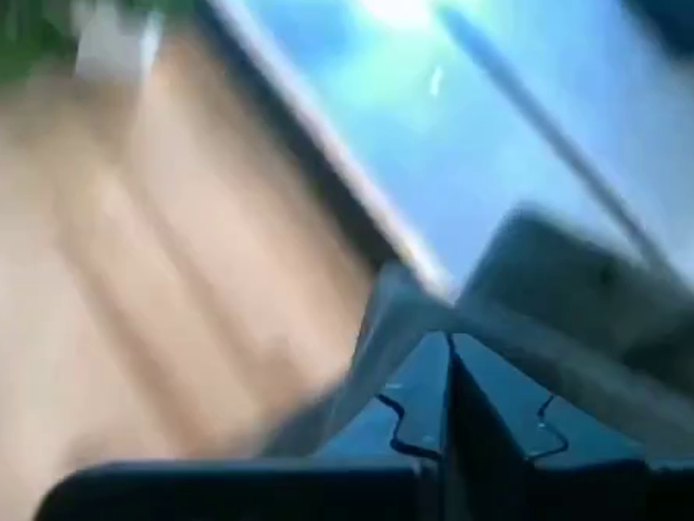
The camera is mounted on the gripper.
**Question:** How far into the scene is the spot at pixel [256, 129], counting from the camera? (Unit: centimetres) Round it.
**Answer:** Roughly 35 centimetres.

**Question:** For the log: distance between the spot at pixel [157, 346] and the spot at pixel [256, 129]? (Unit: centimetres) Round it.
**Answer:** 16 centimetres

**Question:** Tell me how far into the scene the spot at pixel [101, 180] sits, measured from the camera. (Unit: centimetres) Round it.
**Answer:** It's roughly 31 centimetres from the lens.

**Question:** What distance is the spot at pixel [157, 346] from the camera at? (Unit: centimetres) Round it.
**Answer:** Roughly 27 centimetres from the viewpoint.

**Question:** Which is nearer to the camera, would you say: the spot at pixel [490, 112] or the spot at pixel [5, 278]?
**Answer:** It's the spot at pixel [5, 278].

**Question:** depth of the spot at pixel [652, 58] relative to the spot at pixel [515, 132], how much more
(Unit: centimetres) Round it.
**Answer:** About 44 centimetres.

